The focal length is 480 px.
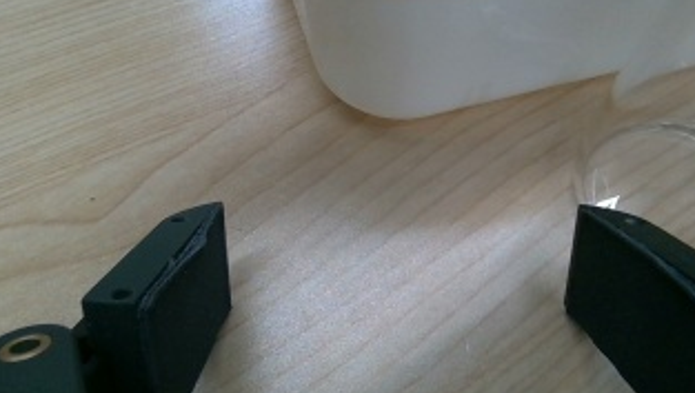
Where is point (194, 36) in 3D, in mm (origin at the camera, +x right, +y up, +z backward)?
(-46, 48, -145)

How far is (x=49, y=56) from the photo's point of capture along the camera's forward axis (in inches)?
5.61

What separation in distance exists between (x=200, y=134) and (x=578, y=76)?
98 millimetres

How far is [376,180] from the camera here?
0.393 ft

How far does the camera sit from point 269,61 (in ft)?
0.460

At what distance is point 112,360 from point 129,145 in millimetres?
76

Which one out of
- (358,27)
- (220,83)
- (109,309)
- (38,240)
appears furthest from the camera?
(220,83)

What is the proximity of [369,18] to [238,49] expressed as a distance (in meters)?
0.065

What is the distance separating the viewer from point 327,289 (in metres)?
0.106

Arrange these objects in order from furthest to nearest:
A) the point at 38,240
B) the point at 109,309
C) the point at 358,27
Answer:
the point at 38,240
the point at 358,27
the point at 109,309

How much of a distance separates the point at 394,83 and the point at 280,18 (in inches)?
2.35

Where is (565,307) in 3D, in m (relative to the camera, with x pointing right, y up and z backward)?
(0.047, -0.024, -0.103)

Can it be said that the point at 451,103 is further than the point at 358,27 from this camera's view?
Yes

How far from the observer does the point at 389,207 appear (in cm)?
11.6

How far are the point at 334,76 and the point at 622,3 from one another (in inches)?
2.46

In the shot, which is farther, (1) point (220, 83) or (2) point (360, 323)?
(1) point (220, 83)

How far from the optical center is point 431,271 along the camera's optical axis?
0.108 meters

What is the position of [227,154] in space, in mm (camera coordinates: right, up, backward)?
(-31, 11, -124)

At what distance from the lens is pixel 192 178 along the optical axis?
0.397 ft

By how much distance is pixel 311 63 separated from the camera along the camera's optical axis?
13.9 centimetres

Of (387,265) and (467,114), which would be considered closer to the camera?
(387,265)

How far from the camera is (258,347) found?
0.329 ft

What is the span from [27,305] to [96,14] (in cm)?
9.3
